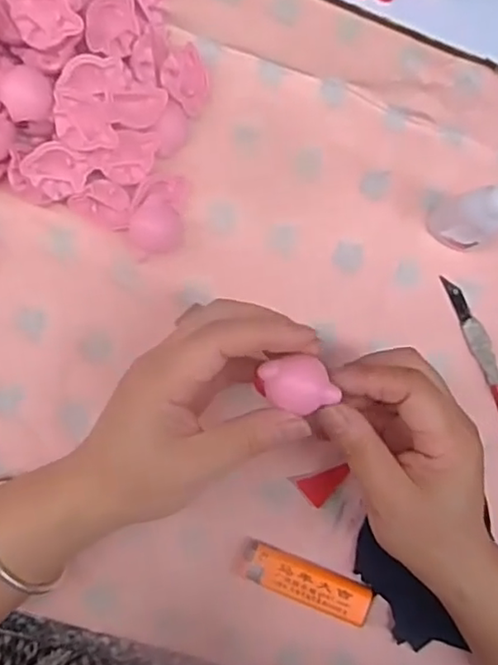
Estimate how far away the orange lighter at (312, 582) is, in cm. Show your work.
Opposite edges: (240, 554), (370, 608)
True size ≈ 8.1 cm
Size in the image = √((370 − 240)² + (608 − 554)²) = 141 px
Focal length ≈ 630 px
Distance from the camera = focal length × true size / size in the image = 630 × 8.1 / 141 = 36.2 cm
